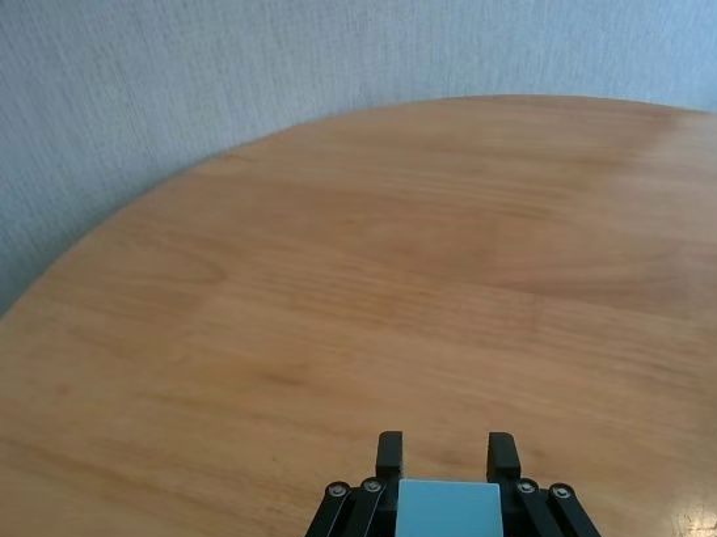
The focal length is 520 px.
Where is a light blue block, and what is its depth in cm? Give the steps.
Pixel: (438, 514)
Edge pixels: (398, 515), (500, 512)
Size in the image = √((500 - 398)² + (515 - 512)²) = 102 px
Real size ≈ 2.6 cm
Depth = focal length × real size / size in the image = 520 × 2.6 / 102 = 13.3 cm
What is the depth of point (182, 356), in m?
0.239
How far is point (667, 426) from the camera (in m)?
0.203
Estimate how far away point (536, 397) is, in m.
0.216
